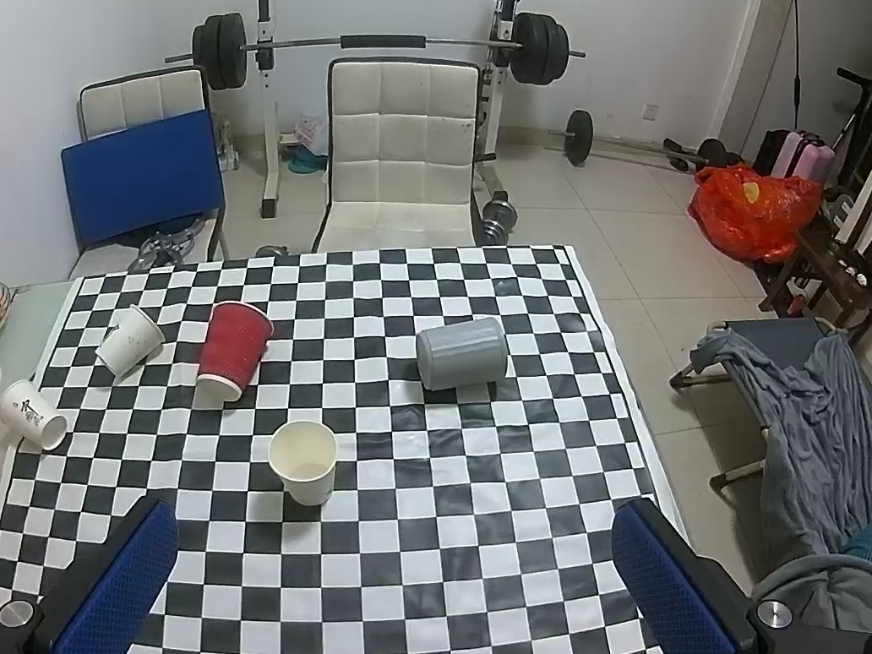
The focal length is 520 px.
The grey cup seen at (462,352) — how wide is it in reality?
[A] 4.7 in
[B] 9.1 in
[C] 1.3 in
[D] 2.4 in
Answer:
[A] 4.7 in
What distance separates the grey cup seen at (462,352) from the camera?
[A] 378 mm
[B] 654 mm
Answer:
[B] 654 mm
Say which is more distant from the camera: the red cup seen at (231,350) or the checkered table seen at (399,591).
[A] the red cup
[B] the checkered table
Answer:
[A] the red cup
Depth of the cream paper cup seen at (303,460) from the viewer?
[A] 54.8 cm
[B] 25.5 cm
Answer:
[A] 54.8 cm
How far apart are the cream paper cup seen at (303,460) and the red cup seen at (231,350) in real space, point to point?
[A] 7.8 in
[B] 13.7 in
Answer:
[A] 7.8 in
